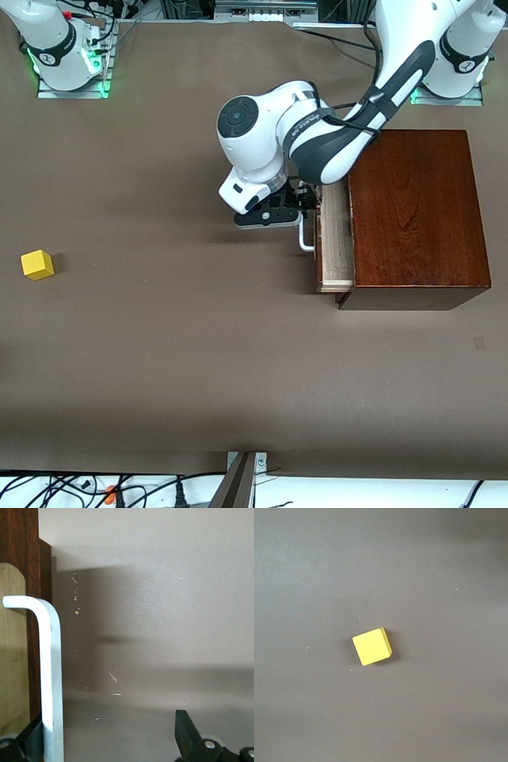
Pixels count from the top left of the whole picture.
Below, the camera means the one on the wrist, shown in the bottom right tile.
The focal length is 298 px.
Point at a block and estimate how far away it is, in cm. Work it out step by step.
Position in the image: (372, 645)
Endpoints: (357, 652), (389, 641)
Size in the image = sqrt((389 - 357)^2 + (652 - 641)^2) = 34 px
Physical size ≈ 5.4 cm
Distance from the camera = focal length * physical size / size in the image = 298 * 5.4 / 34 = 47.3 cm
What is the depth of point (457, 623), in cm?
50.9
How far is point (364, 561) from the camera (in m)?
0.494
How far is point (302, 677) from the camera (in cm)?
54.8
